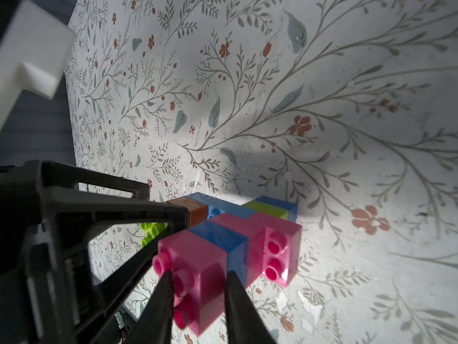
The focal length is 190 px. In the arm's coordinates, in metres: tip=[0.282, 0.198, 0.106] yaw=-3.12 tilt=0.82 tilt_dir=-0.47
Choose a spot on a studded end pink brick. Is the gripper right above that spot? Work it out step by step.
Studded end pink brick: pixel (191, 252)
Spot straight below the gripper: (204, 281)
Gap right in the image ≈ -0.004 m
Gap up in the image ≈ 0.014 m
Image right, in the arm's axes = (cos(yaw), sin(yaw)) = (cos(-3.12), sin(-3.12)) = (-1.000, -0.022)
Image up, in the arm's axes = (-sin(yaw), cos(yaw)) = (0.022, -1.000)
Move = gap right * image right + gap up * image up = -0.004 * (-1.000, -0.022) + 0.014 * (0.022, -1.000) = (0.004, -0.014) m
New position = tip + move = (0.282, 0.198) + (0.004, -0.014) = (0.286, 0.184) m
Length of the move = sqrt(0.004^2 + (-0.014)^2) = 0.015 m
Lined up (within 0.02 m)? 0.015 < 0.02, so yes
